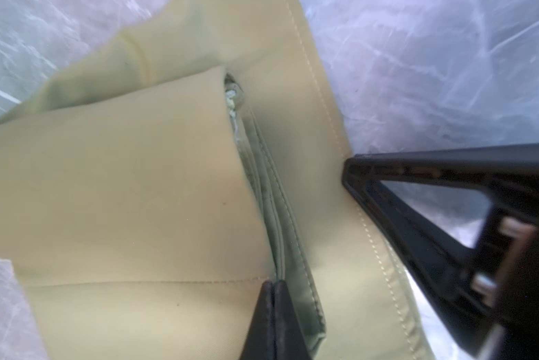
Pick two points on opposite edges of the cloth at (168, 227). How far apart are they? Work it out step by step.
Physical span ≈ 21.7 cm
Endpoints: (23, 285), (344, 159)
Apparent span = √((344 − 23)² + (285 − 159)²) = 345 px
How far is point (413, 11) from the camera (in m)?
0.123
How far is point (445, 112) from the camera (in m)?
0.125
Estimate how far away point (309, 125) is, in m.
0.131
